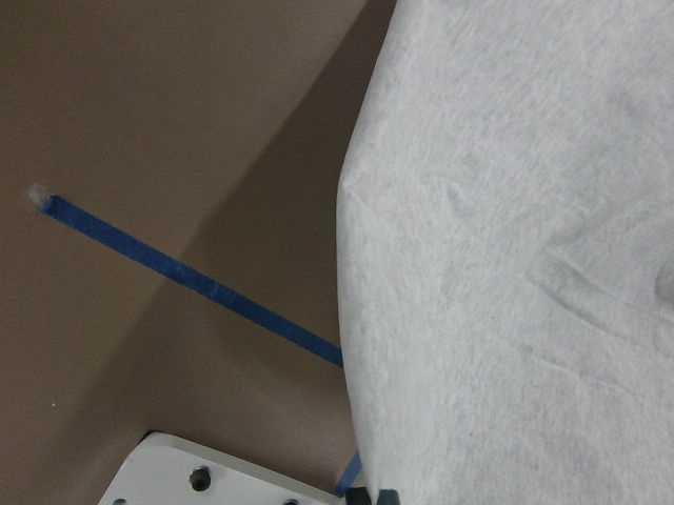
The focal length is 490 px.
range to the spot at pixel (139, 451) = 11 in.
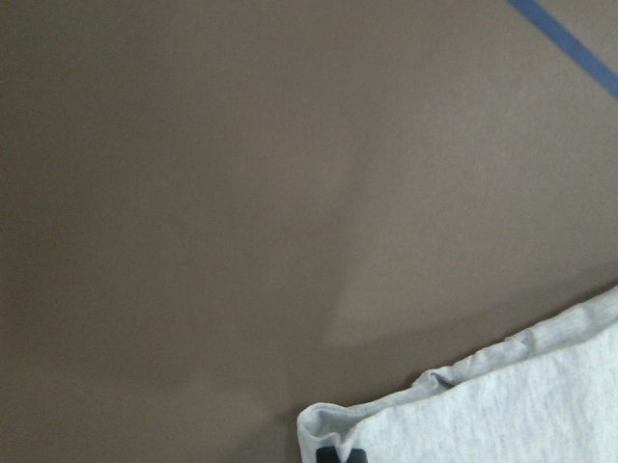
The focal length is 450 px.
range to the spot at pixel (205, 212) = 7 in.
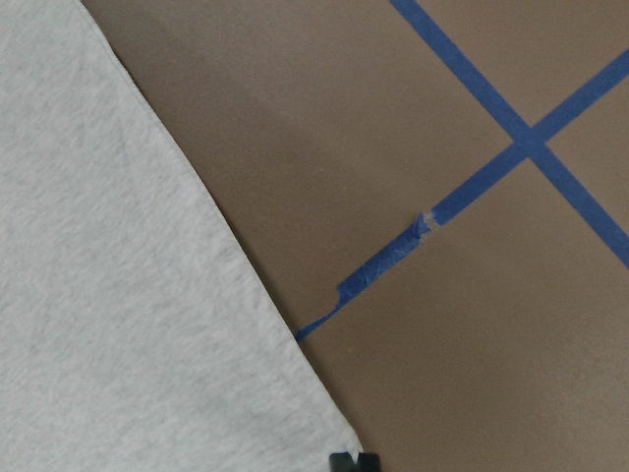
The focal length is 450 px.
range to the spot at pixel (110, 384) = 9 in.
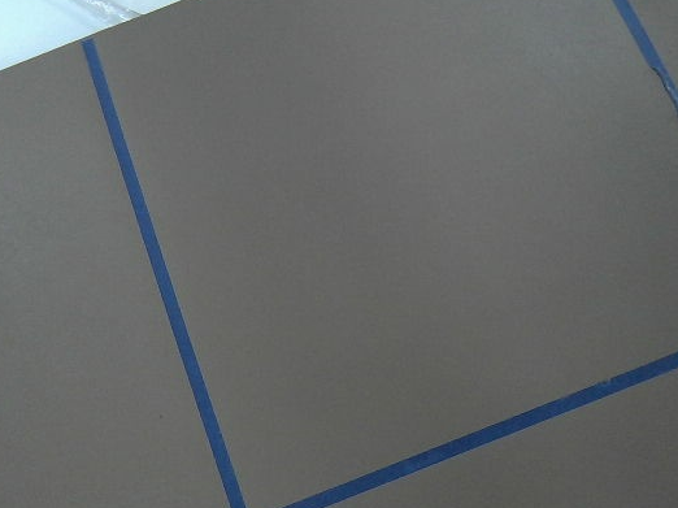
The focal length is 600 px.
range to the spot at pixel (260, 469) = 16 in.
